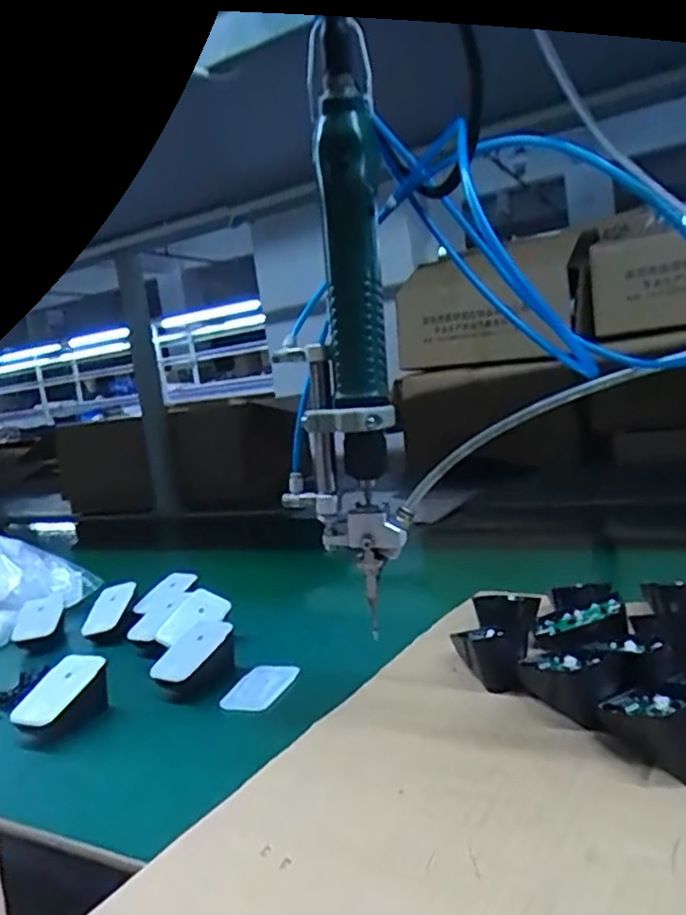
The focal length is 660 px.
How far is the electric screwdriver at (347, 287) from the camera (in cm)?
40.4
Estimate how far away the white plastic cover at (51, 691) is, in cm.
51.3
